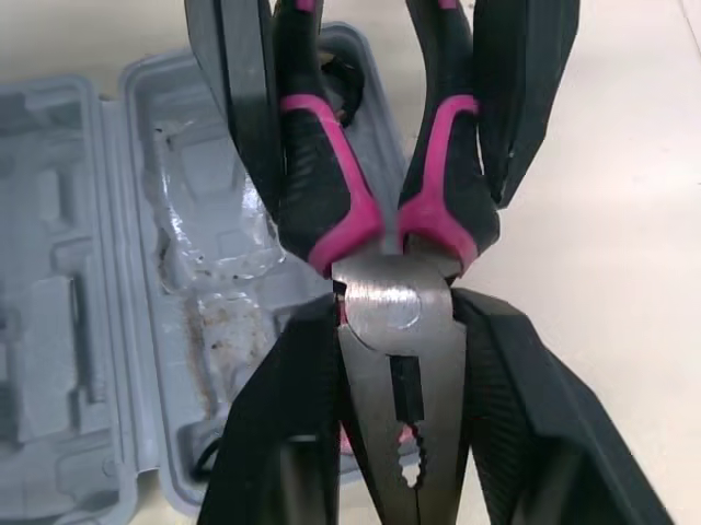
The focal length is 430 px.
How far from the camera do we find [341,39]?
22.3 cm

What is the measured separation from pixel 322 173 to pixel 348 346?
3.5cm

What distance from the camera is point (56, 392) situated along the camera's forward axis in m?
0.188

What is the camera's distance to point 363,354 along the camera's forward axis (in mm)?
76

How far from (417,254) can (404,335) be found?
0.017 metres

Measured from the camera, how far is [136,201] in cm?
20.4

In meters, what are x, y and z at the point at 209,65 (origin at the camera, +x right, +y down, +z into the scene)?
(-0.027, -0.038, 0.083)

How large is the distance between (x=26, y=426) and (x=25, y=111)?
163mm

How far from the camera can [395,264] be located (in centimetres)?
8.0

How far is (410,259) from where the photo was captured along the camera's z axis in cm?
8.0

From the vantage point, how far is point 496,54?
9.5cm

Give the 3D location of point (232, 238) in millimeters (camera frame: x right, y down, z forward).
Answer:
(-59, -11, 213)

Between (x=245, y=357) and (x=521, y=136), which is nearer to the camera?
(x=521, y=136)

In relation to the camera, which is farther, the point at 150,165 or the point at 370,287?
the point at 150,165

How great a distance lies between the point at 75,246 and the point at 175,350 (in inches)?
3.17

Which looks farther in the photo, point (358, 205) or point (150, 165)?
point (150, 165)

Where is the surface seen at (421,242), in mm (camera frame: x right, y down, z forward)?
(13, -4, 85)

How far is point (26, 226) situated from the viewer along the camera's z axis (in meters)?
0.218

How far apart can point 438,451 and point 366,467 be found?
0.044 feet

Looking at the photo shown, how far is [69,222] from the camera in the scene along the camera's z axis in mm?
218
